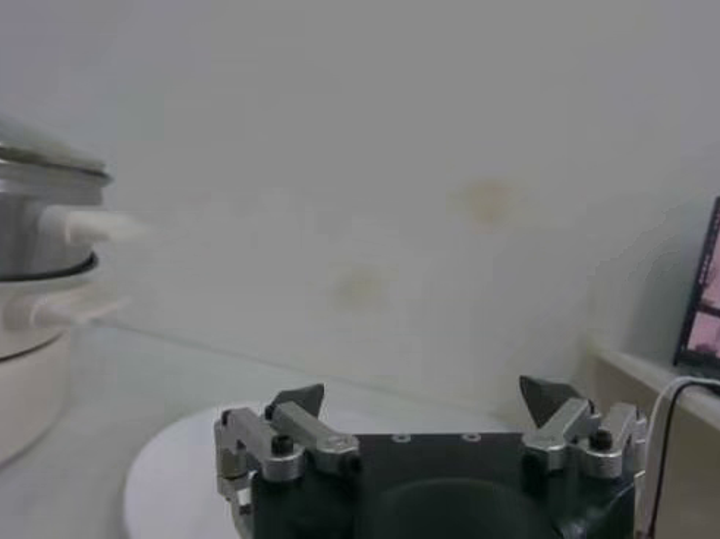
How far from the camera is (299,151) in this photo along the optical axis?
698 mm

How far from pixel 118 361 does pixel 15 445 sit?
231 millimetres

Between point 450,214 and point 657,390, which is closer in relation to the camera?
point 657,390

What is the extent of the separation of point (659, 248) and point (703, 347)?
16.4 cm

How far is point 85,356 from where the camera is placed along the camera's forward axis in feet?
1.94

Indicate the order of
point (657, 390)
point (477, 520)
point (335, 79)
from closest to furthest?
point (477, 520) → point (657, 390) → point (335, 79)

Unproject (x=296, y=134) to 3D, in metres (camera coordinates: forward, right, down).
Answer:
(0.696, -0.087, -0.191)

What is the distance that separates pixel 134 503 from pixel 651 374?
0.59 metres

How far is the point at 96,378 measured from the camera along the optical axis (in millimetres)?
544

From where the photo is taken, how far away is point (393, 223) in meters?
0.71

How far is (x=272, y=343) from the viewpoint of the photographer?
0.72 metres

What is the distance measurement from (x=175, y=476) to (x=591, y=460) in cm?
34.3

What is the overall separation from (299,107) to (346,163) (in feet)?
0.33

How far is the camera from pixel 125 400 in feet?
1.68

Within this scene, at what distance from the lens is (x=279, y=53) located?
0.69 metres

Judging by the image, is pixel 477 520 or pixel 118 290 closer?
pixel 477 520

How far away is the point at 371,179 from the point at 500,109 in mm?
214

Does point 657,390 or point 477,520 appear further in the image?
point 657,390

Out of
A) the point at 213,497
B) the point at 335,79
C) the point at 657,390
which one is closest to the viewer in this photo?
the point at 213,497

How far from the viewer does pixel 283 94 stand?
2.268 feet

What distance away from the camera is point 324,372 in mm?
726

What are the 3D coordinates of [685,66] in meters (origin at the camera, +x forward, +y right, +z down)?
(0.690, 0.493, -0.308)

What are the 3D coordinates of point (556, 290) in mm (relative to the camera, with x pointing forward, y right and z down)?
(723, 304, 33)
